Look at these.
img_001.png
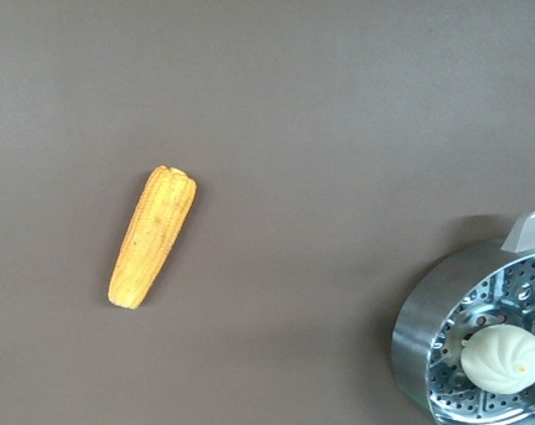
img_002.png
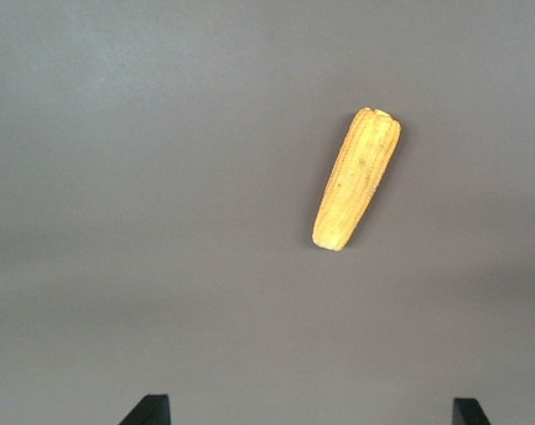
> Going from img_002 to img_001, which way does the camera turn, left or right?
Right.
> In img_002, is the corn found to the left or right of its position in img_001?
Right.
